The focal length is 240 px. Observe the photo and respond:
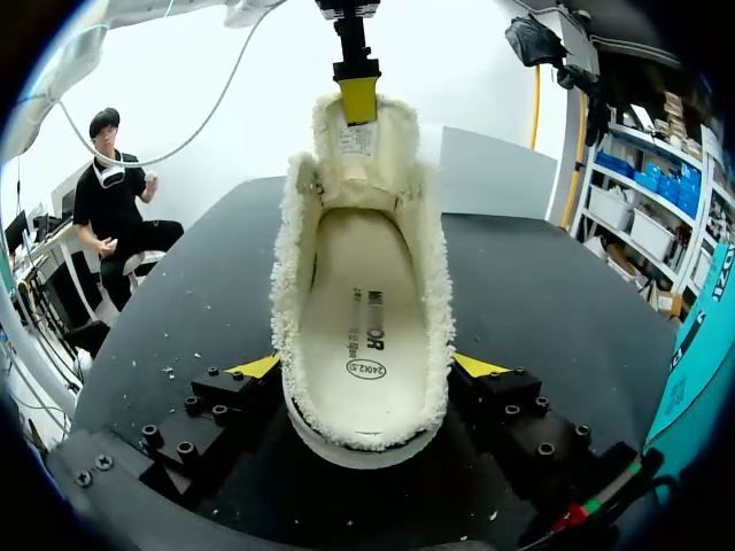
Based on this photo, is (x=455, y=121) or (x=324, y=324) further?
(x=455, y=121)

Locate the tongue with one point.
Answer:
(356,144)

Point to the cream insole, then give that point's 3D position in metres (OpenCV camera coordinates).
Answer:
[365, 310], at (-0.001, 0.019, 0.124)

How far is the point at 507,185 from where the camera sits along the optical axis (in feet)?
1.17

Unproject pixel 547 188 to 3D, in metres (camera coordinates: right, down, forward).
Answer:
(0.362, -0.170, 0.372)

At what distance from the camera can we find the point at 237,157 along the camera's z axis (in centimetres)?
121.0

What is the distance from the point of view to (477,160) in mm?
327

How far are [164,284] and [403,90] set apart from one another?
159.8 cm

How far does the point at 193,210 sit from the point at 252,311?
1.67m

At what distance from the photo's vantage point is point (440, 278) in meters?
0.10

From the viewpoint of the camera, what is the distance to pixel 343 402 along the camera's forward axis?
0.08m

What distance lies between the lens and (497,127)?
1.33 m

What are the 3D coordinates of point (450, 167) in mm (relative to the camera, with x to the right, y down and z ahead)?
(125, -160, 329)

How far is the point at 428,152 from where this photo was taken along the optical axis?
1.150 ft

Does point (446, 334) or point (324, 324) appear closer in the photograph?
point (446, 334)

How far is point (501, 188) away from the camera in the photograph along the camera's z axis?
1.181ft

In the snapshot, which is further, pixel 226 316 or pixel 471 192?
pixel 471 192

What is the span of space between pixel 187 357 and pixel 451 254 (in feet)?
0.85

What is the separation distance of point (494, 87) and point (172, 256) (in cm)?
193.8
